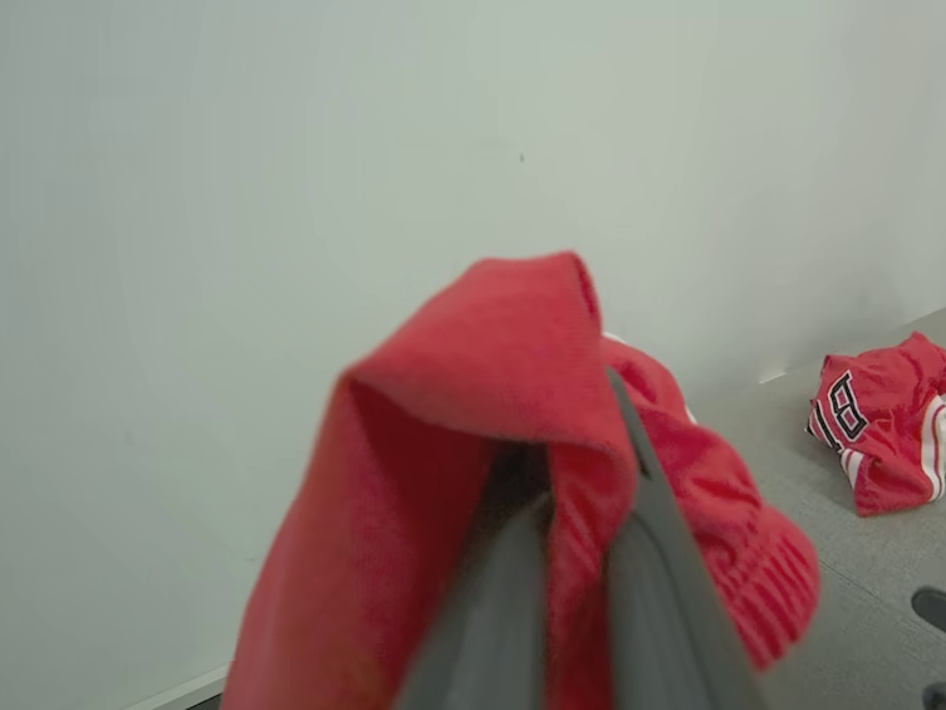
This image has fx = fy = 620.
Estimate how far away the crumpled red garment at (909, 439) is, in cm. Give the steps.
Actual size: about 14.5 cm
Edges: (883, 348), (927, 503)
Apparent size = sqrt((927 - 883)^2 + (503 - 348)^2) = 161 px
Depth = focal length * actual size / apparent size = 620 * 14.5 / 161 = 55.8 cm
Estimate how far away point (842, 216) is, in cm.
115.3
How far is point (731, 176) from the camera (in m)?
0.918
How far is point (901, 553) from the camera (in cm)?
48.9
